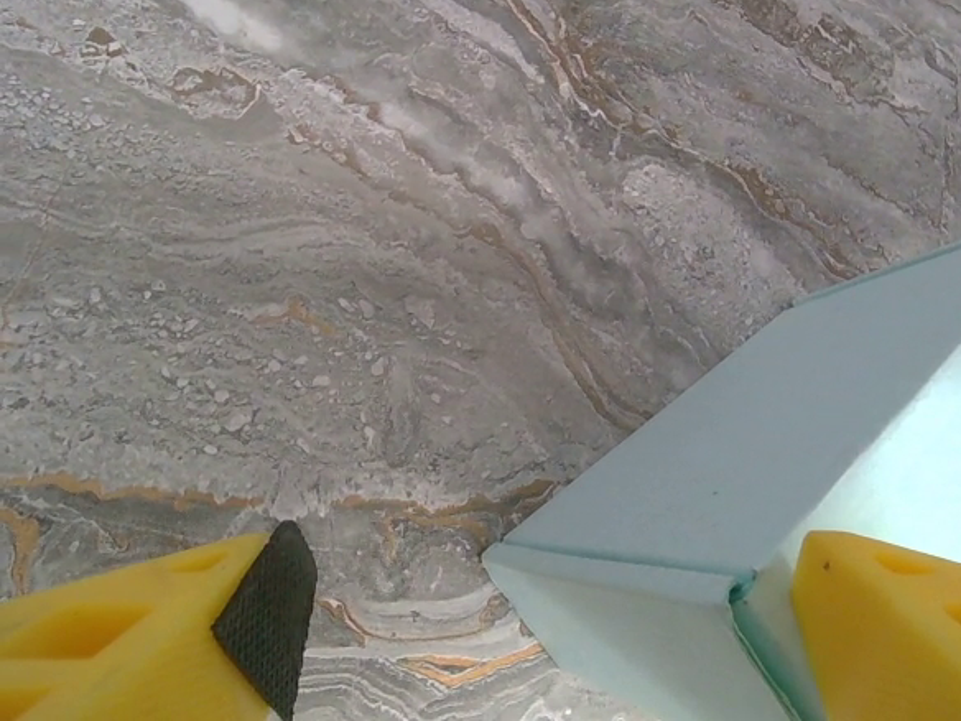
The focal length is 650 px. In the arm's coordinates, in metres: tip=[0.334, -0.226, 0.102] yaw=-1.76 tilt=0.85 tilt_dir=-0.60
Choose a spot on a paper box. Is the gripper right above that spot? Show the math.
Paper box: at (886, 412)
Going straight down, the gripper lands at: (405, 553)
Offset right in the picture: about 0.062 m
Offset up in the picture: about 0.026 m
Picture right, in the arm's axes = (cos(yaw), sin(yaw)) = (cos(-1.76), sin(-1.76)) = (-0.188, -0.982)
Picture up, in the arm's axes = (-sin(yaw), cos(yaw)) = (0.982, -0.188)
Move = offset right * picture right + offset up * picture up = 0.062 * (-0.188, -0.982) + 0.026 * (0.982, -0.188) = (0.014, -0.066) m
New position = tip + move = (0.334, -0.226) + (0.014, -0.066) = (0.348, -0.292) m
Distance to move = sqrt(0.014^2 + (-0.066)^2) = 0.067 m
Lined up (within 0.02 m)? 0.067 >= 0.02, so no
